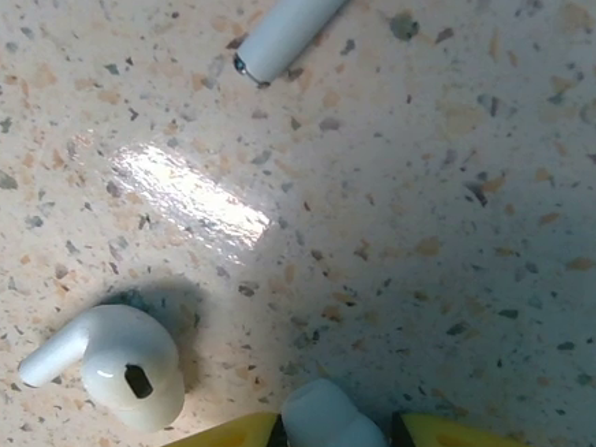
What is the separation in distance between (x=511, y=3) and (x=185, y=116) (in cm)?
4.8

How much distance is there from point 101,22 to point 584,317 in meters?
0.08

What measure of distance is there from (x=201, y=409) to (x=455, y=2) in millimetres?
80

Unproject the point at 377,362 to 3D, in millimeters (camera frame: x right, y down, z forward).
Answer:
(13, 23, 87)

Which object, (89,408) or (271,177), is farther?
(89,408)

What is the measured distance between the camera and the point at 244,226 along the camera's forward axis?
0.09 m

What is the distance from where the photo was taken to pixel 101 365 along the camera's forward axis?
8.3 cm

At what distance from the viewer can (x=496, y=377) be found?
82mm

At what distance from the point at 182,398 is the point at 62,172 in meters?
0.04

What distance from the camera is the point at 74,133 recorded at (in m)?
0.09

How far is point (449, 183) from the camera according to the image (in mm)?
74

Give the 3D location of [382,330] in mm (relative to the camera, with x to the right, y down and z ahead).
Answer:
(13, 17, 85)

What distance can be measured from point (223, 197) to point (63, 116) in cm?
2.9

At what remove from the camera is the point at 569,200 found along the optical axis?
71 mm

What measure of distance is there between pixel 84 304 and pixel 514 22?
8.4cm

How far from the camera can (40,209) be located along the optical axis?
0.308 ft

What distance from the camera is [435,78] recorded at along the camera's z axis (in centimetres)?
7.0

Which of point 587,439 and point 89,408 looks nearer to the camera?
point 587,439

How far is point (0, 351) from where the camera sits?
0.354ft

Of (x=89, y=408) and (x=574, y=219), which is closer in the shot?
(x=574, y=219)

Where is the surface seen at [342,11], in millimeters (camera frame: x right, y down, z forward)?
(6, -28, 71)
